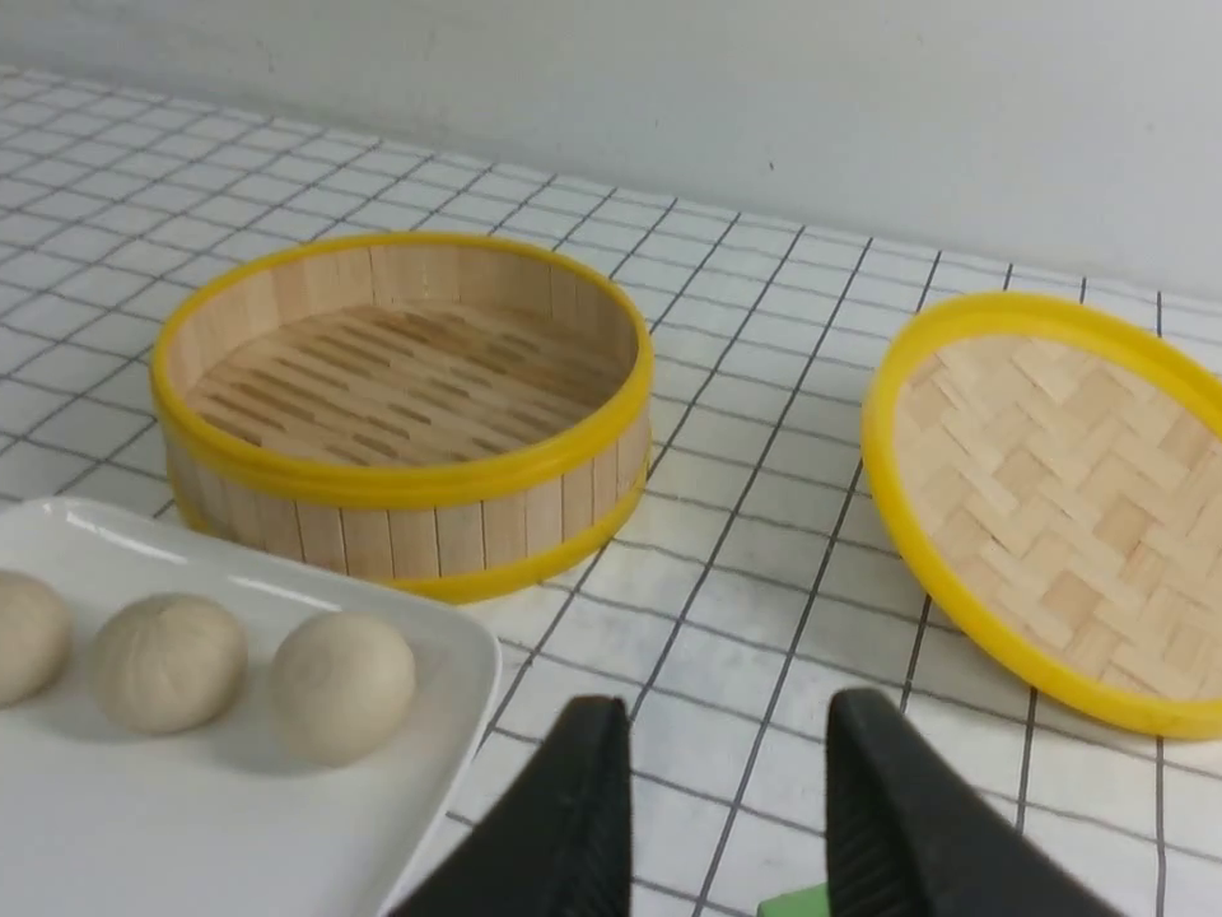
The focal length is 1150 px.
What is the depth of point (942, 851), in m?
0.09
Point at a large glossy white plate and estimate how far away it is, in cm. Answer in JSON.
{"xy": [24, 813], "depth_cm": 38.5}
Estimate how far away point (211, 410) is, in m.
0.51
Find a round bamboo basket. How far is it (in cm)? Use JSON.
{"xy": [404, 373], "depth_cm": 56.5}
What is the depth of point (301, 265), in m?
0.58
